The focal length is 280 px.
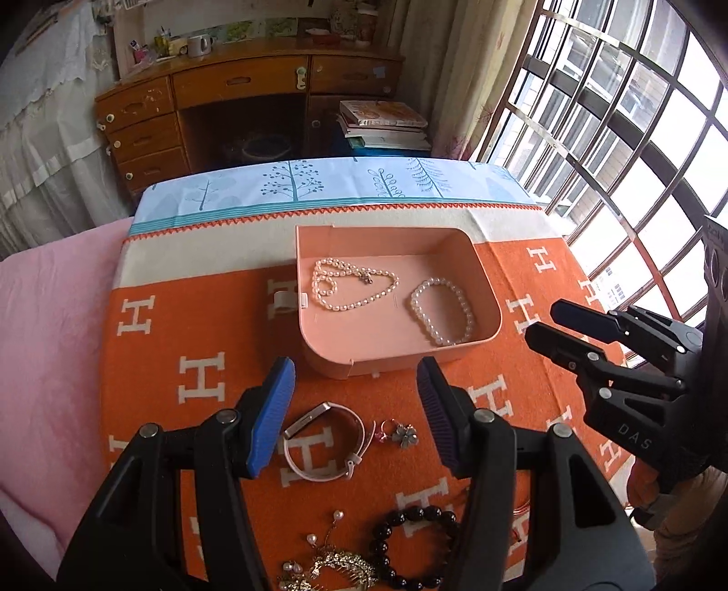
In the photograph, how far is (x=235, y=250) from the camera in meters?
0.286

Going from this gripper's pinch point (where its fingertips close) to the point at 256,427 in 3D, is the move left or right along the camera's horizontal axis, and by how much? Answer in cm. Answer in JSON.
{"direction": "left", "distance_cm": 3.0}

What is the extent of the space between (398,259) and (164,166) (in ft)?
3.679

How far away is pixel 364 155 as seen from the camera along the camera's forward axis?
0.775 meters

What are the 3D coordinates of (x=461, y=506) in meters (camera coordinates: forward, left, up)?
(0.173, -0.091, -0.193)

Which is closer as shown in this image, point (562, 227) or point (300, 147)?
point (300, 147)

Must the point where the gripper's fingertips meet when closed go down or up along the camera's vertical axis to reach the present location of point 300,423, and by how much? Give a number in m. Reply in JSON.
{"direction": "down", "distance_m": 0.067}

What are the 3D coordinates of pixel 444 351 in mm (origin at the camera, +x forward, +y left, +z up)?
(211, -70, -53)

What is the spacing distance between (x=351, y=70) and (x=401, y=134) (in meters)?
0.335

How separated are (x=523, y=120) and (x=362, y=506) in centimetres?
98.6

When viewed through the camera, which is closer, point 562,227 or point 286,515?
point 286,515

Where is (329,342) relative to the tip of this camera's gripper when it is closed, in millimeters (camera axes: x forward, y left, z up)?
(113, 24, -16)

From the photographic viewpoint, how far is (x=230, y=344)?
0.231 meters

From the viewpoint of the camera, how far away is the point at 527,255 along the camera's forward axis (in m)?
0.347

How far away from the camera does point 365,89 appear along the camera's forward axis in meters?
0.868

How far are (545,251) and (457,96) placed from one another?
517mm

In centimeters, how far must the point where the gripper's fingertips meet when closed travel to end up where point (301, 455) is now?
12.5

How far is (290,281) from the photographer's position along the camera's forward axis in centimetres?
27.6

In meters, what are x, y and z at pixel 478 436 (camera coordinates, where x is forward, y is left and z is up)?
(0.067, -0.035, -0.044)

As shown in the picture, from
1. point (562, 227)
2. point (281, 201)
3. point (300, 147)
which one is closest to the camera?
point (281, 201)

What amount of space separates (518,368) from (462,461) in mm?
240

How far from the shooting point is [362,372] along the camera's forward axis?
0.734 ft

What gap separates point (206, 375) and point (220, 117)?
4.330 ft

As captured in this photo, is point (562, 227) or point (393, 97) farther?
point (562, 227)

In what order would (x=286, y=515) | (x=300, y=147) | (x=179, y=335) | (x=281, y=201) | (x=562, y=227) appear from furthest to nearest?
(x=562, y=227)
(x=300, y=147)
(x=281, y=201)
(x=179, y=335)
(x=286, y=515)

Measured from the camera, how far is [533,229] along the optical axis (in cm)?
38.4

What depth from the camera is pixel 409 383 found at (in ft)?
0.771
